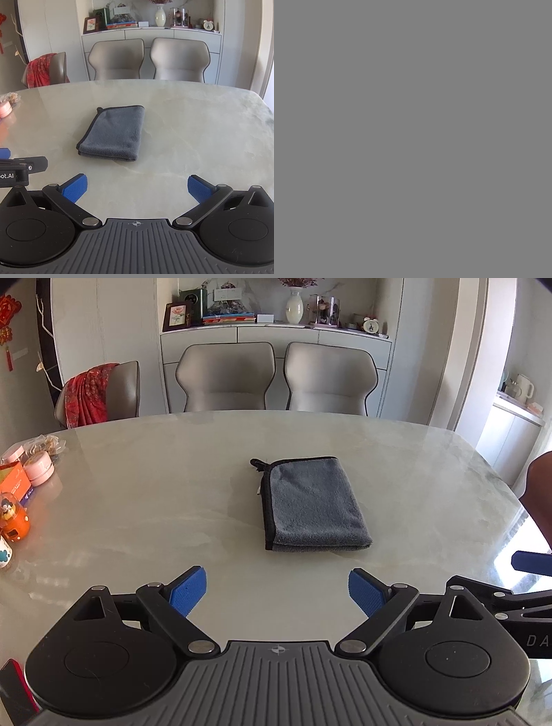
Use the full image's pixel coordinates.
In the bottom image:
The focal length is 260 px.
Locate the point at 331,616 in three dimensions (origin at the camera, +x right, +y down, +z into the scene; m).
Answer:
(0.060, 0.115, 0.262)

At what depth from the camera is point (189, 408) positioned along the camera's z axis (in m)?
1.056

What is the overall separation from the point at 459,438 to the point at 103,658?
899mm

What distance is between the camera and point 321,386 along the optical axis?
1068mm

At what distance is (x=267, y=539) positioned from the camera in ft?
1.059

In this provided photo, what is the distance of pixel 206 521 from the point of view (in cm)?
35.8

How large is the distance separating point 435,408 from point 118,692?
67.56 inches

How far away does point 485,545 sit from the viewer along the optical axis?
332 millimetres

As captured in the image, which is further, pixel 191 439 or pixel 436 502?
pixel 191 439

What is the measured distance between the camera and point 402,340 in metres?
1.009

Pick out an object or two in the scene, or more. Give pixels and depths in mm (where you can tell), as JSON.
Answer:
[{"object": "orange toy", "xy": [14, 519]}, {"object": "white vase", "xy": [294, 305], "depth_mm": 1037}, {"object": "table", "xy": [138, 502], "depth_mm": 382}, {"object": "orange box", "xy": [15, 484]}, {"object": "red cloth", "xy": [87, 394], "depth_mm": 770}]

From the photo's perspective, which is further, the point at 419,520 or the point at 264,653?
the point at 419,520

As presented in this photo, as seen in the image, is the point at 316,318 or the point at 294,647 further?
the point at 316,318

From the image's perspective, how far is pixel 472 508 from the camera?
1.312 feet

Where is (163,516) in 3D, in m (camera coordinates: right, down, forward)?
(-0.169, 0.009, 0.361)

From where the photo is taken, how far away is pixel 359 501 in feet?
1.327

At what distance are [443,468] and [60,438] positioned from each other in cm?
107.7

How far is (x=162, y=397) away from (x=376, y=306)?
1334 mm
